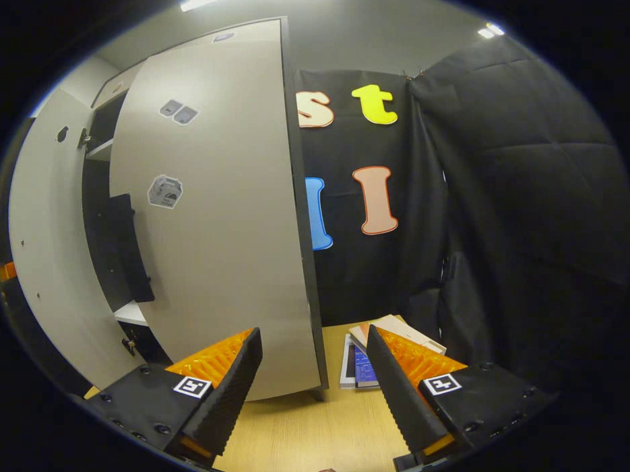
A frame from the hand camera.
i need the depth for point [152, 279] Measured from the camera, point [152, 279] is 209 mm away.
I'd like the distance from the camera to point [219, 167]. The distance between the lens and point [219, 167] is 224 mm.
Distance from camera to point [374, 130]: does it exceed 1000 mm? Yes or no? no
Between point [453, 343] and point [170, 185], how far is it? The 3D distance between point [170, 185] and point [453, 343] comes to 1075 mm.
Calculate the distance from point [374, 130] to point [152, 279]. A string stretched from point [374, 130] to point [152, 279] would measure 913 mm.
